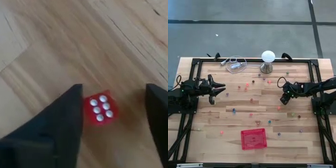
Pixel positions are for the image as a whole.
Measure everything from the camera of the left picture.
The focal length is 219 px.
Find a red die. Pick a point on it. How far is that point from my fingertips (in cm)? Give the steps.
Where the fingertips would meet: pixel (117, 91), depth ≈ 10.9 cm
Red die: pixel (101, 109), depth ≈ 10.8 cm
Ahead = object depth - fingertip depth = 10.8 - 10.9 = -0.1 cm
Right of the fingertips ≈ -0.8 cm
Down from the fingertips ≈ 0.9 cm
Straight-line distance = √(ahead² + right² + down²) = √((-0.1)² + (-0.8)² + 0.9²) = 1.2 cm
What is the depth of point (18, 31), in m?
0.116
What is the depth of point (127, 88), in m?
0.112
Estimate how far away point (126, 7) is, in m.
0.118
